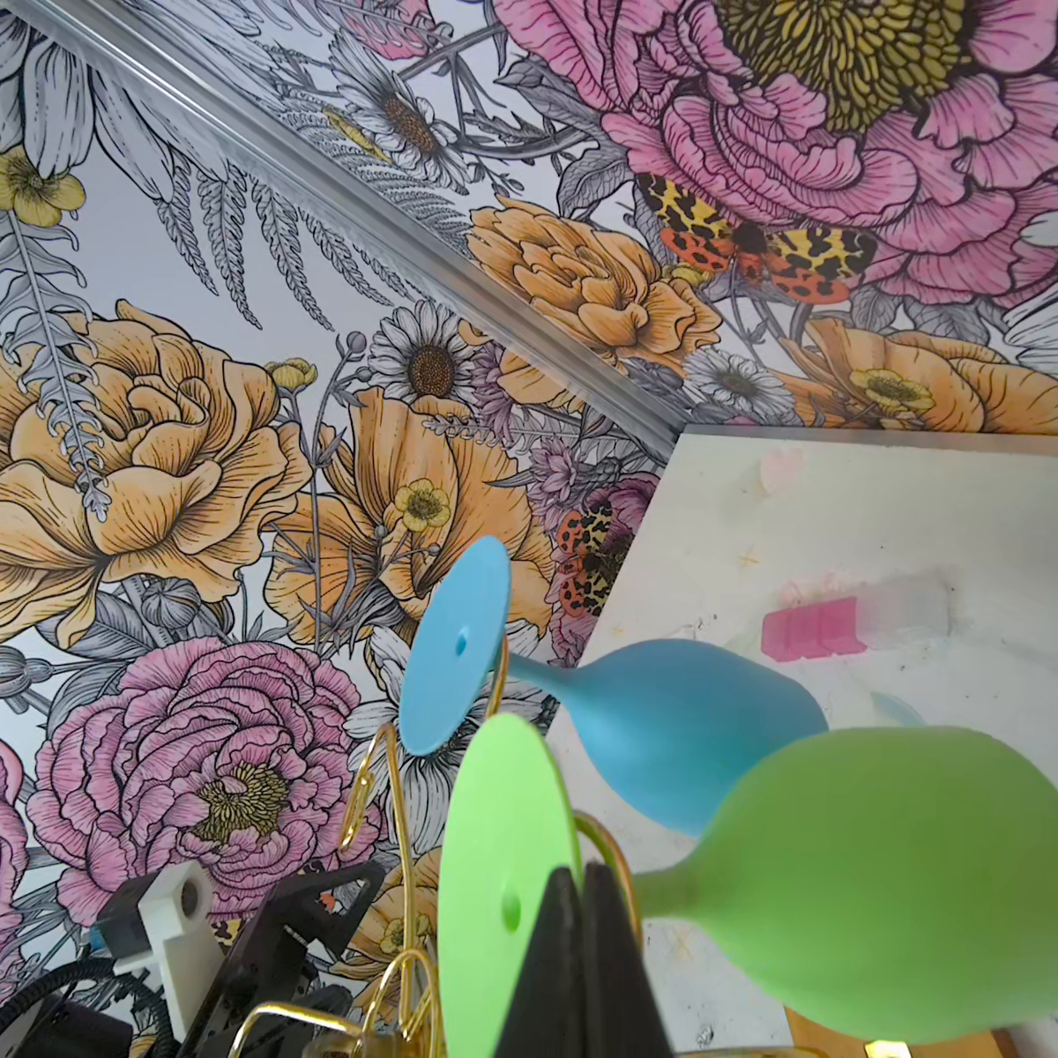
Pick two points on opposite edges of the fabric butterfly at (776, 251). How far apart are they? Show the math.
True size ~ 13.9 cm
Edge pixels: (661, 220), (860, 274)
Size in pixels = sqrt((860 - 661)**2 + (274 - 220)**2) = 206 px
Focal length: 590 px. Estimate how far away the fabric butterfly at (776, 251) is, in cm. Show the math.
Depth = focal length * true size / size in pixels = 590 * 13.9 / 206 = 39.8 cm
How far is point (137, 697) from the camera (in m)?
0.607
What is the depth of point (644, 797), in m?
0.250
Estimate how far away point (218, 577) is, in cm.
61.9
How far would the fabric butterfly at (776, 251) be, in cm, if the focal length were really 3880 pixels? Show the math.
Depth = focal length * true size / size in pixels = 3880 * 13.9 / 206 = 261.8 cm
